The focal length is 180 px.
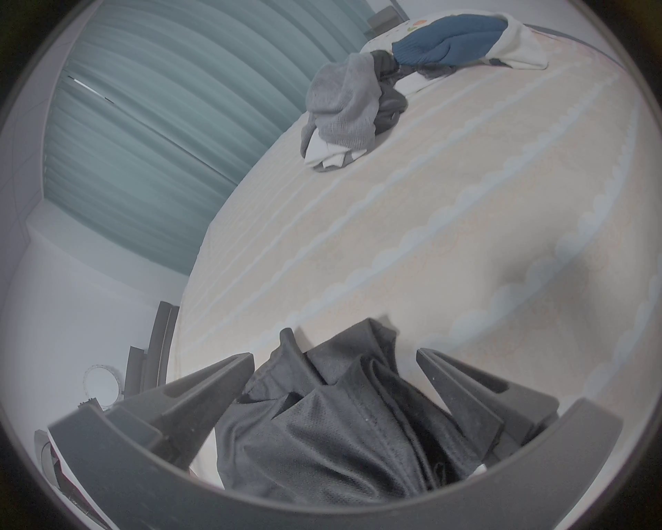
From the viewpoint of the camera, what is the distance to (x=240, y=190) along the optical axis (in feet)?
2.911

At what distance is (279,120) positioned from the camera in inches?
41.12

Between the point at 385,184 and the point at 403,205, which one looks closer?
the point at 403,205

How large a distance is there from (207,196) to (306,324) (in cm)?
175.1

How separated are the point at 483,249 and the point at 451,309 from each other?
0.046m

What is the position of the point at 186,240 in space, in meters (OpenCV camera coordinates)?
(-1.622, -0.283, 1.656)

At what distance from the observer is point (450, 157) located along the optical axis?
13.8 centimetres

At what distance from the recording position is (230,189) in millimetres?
1358

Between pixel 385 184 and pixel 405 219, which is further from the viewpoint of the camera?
pixel 385 184

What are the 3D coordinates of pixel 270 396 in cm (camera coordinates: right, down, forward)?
(-6.2, 13.3, 15.1)

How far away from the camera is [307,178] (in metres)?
0.315

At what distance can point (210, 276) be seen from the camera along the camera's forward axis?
520 mm

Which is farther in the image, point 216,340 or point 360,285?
point 216,340

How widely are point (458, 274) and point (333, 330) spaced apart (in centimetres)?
10.7

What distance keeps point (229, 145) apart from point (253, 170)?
1.591 ft

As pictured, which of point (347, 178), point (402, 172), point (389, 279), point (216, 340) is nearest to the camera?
point (389, 279)

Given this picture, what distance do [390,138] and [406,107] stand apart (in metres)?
0.094

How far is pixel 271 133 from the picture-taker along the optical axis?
110.0cm

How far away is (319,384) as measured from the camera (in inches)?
4.67

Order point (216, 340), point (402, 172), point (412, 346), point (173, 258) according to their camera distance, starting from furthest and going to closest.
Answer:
point (173, 258) > point (216, 340) > point (402, 172) > point (412, 346)

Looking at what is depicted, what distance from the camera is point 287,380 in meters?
0.145

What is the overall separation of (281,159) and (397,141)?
49.3cm

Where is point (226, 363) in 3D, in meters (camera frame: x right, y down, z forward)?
(-0.049, 0.046, 0.069)
